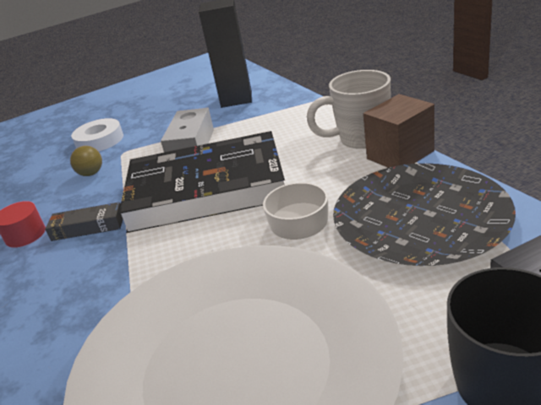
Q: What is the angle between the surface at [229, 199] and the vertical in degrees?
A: 0
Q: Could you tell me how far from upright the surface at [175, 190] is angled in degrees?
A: 90
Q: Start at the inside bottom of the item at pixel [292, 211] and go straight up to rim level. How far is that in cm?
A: 2.3
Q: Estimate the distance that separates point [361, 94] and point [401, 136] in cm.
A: 7.1
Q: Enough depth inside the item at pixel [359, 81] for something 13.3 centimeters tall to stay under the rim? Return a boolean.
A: false
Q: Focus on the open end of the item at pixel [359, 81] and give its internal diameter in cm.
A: 6.5
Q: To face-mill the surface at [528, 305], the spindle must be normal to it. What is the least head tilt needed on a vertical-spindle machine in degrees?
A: 86
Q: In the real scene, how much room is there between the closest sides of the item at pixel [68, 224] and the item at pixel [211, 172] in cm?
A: 0.6
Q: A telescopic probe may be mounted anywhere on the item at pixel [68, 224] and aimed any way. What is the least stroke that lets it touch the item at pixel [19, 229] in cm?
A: 1.3
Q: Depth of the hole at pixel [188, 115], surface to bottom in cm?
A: 0.5
